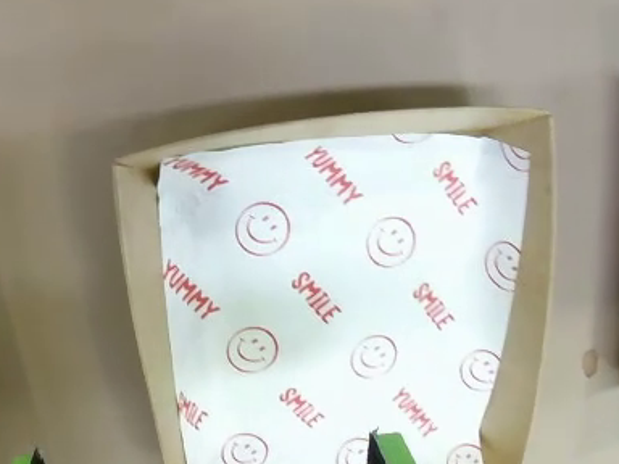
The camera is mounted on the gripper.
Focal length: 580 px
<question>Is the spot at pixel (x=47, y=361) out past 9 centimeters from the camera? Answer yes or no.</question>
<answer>Yes.</answer>
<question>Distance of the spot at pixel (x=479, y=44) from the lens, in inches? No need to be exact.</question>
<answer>8 inches, roughly.</answer>
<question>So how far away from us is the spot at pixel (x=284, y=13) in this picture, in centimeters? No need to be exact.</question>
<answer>I'd say 18 centimeters.</answer>
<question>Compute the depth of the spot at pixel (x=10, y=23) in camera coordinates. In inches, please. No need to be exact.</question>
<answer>It's roughly 6 inches from the lens.</answer>
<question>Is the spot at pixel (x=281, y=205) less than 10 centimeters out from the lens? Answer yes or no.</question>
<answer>No.</answer>
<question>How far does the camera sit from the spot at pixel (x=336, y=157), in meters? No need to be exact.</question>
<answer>Roughly 0.19 meters from the viewpoint.</answer>
